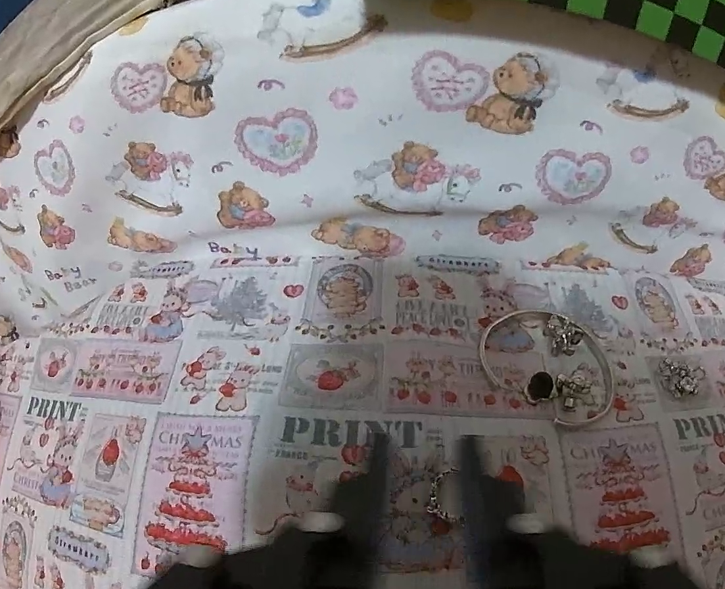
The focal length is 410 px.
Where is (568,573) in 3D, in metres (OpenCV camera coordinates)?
(0.037, 0.051, 0.054)

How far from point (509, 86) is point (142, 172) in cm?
17.2

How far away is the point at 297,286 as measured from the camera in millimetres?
207

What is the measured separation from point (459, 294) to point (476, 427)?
0.07m

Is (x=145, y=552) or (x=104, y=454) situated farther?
(x=104, y=454)

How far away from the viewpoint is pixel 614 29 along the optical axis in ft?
0.35

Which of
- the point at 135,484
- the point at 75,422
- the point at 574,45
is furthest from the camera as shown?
the point at 75,422

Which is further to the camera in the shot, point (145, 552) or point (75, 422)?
point (75, 422)

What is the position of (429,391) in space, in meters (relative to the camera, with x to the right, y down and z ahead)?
(0.027, 0.039, 0.159)

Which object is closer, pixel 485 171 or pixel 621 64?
pixel 621 64

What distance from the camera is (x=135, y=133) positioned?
160 mm

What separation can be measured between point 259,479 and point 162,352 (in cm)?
9.0

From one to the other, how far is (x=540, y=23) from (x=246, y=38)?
0.360 ft

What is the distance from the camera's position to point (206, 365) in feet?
0.58

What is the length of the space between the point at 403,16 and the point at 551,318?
152mm

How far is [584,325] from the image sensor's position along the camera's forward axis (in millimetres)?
180

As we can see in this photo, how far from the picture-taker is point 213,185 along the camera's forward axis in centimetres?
18.2

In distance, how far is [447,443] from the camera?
0.14 metres

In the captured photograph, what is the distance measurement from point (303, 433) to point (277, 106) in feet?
0.43

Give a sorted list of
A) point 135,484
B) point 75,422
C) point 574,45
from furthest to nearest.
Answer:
point 75,422 → point 135,484 → point 574,45

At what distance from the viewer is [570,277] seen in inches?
7.88

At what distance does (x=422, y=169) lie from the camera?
170 millimetres

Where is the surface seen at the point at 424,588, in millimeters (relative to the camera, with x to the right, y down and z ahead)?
(18, 97, 107)
